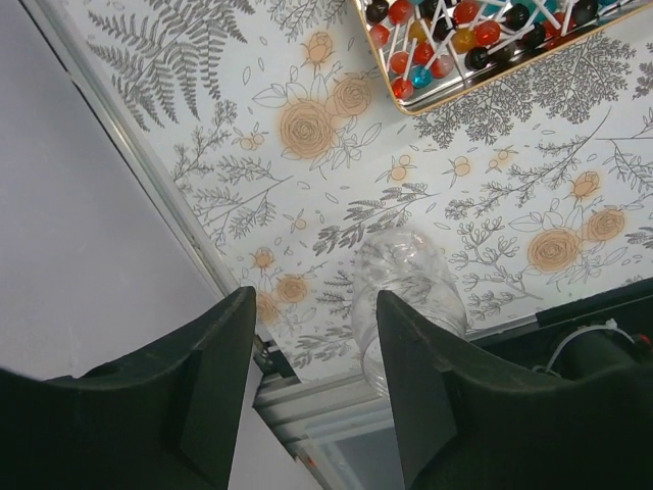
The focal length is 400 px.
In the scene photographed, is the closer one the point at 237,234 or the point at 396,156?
the point at 396,156

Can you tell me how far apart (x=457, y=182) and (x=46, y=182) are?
29.2cm

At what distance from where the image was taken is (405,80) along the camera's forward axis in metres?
0.27

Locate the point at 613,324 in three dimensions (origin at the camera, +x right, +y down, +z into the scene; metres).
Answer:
(0.249, 0.064, 0.334)

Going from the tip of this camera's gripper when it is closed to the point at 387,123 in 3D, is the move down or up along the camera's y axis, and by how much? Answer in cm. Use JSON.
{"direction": "up", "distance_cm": 11.0}

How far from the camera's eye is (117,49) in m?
0.29

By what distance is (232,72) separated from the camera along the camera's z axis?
0.29 metres

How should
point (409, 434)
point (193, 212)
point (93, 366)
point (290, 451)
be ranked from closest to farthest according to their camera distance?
point (409, 434) < point (93, 366) < point (193, 212) < point (290, 451)

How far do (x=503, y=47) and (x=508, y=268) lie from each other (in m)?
0.17

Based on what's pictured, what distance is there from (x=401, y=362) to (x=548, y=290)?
0.29m

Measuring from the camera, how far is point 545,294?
1.117 ft

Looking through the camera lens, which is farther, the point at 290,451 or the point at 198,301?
the point at 290,451

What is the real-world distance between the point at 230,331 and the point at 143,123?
0.855ft

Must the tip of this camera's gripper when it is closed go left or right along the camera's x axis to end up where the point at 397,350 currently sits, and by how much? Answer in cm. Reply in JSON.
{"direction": "right", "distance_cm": 2.3}

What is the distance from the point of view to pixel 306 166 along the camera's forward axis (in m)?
0.31

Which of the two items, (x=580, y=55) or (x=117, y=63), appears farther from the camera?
(x=117, y=63)

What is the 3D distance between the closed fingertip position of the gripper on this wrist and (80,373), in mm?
182

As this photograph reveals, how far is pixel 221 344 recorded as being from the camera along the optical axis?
4.09 inches

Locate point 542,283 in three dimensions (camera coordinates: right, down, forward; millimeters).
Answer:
(189, 29, 336)

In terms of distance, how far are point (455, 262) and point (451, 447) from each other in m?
0.29

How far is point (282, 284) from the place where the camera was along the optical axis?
0.36m

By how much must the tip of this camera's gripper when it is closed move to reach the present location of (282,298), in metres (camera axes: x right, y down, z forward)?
(-0.032, 0.028, 0.220)

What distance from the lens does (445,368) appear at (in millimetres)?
75

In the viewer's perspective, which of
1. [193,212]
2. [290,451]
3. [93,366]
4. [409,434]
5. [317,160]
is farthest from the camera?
[290,451]

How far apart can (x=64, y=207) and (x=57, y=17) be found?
0.14 meters

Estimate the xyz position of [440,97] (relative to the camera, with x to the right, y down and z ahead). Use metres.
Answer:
(0.085, -0.105, 0.276)

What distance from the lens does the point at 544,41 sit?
0.816 feet
